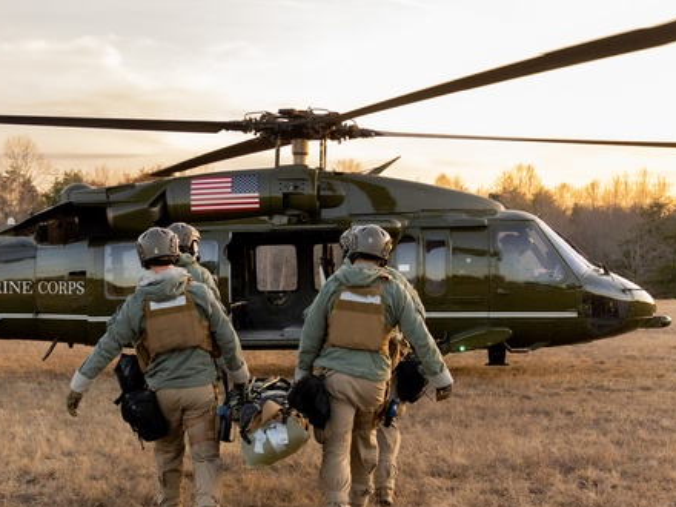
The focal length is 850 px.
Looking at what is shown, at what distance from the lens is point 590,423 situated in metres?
9.09

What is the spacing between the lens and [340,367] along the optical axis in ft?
18.0

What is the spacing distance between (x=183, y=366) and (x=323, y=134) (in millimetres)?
5216

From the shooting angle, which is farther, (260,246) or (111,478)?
(260,246)

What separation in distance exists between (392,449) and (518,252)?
223 inches

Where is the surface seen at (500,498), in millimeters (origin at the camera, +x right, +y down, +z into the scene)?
(1156, 1781, 6231)

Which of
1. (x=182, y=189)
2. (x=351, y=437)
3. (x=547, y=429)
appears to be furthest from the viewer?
(x=182, y=189)

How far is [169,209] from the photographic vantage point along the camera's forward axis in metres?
10.8

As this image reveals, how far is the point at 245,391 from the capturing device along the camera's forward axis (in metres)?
5.53

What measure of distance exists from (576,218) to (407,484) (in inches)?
2814

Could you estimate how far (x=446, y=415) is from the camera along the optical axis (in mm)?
9321

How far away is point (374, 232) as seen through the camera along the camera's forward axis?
222 inches

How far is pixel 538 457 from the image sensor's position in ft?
24.4

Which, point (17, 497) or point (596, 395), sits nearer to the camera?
point (17, 497)

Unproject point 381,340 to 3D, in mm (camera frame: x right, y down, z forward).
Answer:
(268, 566, 5536)

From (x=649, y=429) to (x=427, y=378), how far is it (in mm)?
3991

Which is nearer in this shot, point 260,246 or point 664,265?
point 260,246

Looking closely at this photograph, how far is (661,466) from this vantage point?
727 centimetres

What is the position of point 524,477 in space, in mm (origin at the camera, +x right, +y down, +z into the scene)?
(1459, 1785, 6881)

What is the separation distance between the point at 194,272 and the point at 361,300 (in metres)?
1.16

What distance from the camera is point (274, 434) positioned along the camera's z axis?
17.3ft

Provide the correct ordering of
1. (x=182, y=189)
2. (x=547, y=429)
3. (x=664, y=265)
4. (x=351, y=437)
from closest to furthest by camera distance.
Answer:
(x=351, y=437) < (x=547, y=429) < (x=182, y=189) < (x=664, y=265)

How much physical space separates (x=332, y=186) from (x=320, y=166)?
300mm
